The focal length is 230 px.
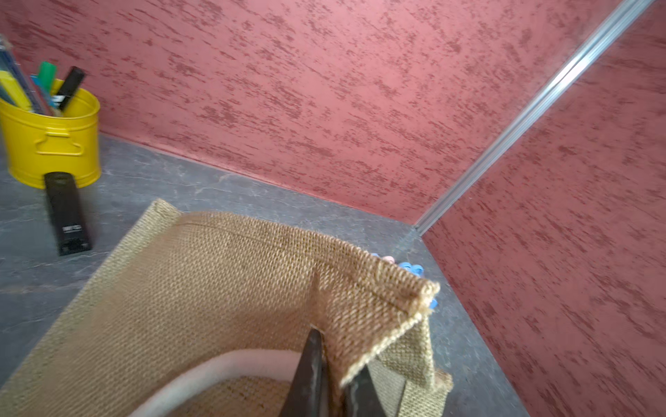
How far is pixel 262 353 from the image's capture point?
0.304 ft

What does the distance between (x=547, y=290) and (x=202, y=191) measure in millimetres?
847

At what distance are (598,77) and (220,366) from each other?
0.953m

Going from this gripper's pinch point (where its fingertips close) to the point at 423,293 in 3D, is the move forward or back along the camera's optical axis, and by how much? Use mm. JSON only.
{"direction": "back", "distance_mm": 19}

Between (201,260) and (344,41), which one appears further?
(344,41)

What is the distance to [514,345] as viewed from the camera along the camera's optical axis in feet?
2.048

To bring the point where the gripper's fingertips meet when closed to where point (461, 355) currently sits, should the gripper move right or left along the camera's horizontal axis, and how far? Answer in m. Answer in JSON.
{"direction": "right", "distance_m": 0.306}

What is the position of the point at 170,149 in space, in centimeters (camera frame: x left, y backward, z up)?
(35.8, -52.5, 12.2)

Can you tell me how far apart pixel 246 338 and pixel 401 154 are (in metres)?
0.664

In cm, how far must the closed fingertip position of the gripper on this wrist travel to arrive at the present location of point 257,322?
3.5

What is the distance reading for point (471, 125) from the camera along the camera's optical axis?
0.684m

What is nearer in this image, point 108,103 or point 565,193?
point 108,103

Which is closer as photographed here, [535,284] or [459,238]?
[535,284]

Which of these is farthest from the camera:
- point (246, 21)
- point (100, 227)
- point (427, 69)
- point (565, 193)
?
point (565, 193)

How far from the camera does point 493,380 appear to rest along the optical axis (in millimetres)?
542

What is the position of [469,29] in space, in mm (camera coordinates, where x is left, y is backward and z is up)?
(-301, -506, 359)

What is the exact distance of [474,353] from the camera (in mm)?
573

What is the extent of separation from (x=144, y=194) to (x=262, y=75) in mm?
302

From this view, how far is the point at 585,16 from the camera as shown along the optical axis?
1.830 feet

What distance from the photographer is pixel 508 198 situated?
708 millimetres

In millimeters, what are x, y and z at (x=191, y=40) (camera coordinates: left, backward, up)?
(245, -413, 275)

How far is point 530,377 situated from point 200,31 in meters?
1.012

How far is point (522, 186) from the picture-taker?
0.684 m

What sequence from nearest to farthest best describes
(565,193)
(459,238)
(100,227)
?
1. (100,227)
2. (565,193)
3. (459,238)

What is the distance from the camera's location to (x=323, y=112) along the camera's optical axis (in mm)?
550

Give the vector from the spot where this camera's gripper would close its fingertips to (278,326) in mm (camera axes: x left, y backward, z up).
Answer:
(23, -11, 1)

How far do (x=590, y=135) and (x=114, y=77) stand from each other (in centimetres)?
105.5
